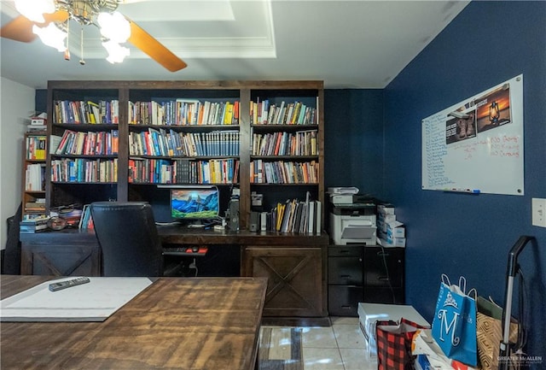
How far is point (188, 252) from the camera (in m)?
2.260
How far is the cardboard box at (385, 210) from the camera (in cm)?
267.2
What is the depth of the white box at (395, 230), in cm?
246.1
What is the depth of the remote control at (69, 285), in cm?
120.0
